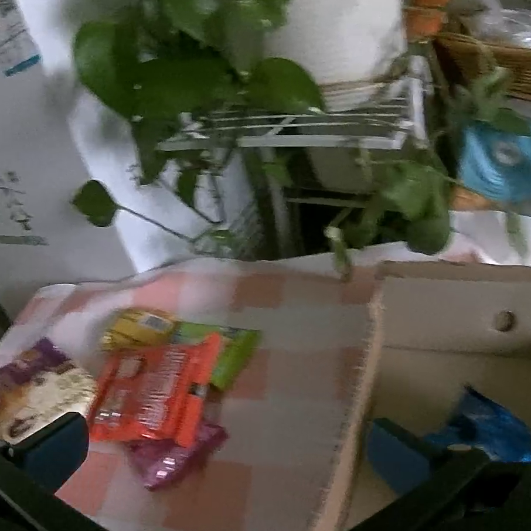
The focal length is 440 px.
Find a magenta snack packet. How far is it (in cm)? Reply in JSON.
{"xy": [160, 463], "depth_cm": 29.8}
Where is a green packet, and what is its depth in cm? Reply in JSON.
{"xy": [238, 344], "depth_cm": 37.2}
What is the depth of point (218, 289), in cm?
45.6
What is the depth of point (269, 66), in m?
0.28
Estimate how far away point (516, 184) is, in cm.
33.2
